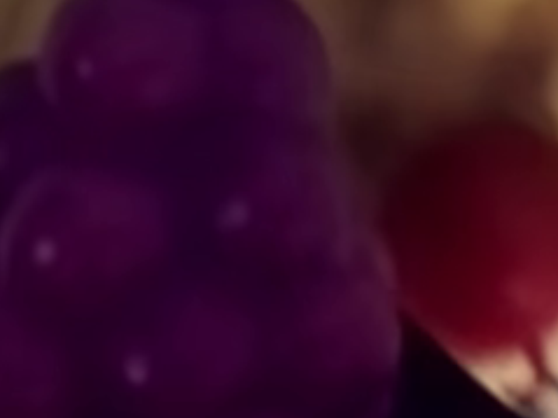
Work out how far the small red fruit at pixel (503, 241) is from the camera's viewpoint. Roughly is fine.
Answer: 6 inches.
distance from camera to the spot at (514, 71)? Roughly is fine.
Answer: 7 inches.
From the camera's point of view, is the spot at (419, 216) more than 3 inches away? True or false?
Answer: True.
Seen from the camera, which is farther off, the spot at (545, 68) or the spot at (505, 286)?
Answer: The spot at (545, 68).
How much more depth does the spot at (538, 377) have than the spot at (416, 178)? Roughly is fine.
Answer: 2 inches.
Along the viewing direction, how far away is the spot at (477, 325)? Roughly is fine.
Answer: 6 inches.
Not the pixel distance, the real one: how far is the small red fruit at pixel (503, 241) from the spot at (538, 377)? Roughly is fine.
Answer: 3 inches.
